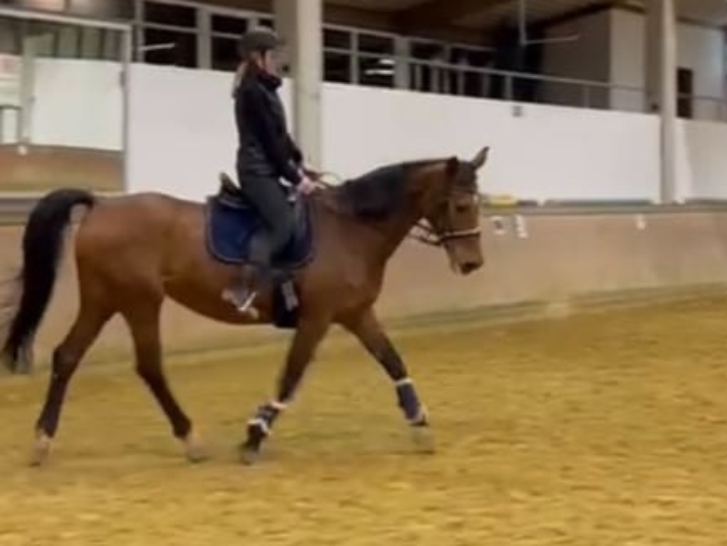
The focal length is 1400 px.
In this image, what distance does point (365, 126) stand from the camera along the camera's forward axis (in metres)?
15.1

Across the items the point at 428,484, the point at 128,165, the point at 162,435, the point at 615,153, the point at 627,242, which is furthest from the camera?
the point at 615,153

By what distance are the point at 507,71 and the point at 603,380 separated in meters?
14.8

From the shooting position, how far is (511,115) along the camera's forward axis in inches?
695

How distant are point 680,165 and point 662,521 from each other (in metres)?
17.0

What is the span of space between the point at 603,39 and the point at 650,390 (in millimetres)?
16714

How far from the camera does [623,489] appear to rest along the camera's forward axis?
18.8 feet

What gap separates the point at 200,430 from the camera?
24.0ft

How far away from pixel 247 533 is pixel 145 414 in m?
3.15

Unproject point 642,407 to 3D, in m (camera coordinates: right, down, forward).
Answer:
(1.57, 0.76, 8.11)

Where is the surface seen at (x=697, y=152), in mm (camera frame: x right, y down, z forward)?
(5193, -1890, 22233)

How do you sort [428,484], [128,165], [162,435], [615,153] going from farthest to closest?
[615,153] → [128,165] → [162,435] → [428,484]

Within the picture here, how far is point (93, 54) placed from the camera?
41.5 feet

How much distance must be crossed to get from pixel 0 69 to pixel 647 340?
5.96 m

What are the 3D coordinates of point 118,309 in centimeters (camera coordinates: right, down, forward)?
(-111, 17, 632)

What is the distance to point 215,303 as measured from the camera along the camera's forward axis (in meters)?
6.38

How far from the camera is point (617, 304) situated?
15496 mm

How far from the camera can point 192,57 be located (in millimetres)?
17932

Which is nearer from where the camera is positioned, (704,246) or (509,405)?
(509,405)

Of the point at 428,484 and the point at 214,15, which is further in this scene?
the point at 214,15

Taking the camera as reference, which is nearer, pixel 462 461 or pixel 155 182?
pixel 462 461

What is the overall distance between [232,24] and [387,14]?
15.6 feet

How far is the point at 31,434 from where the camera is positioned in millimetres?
7271
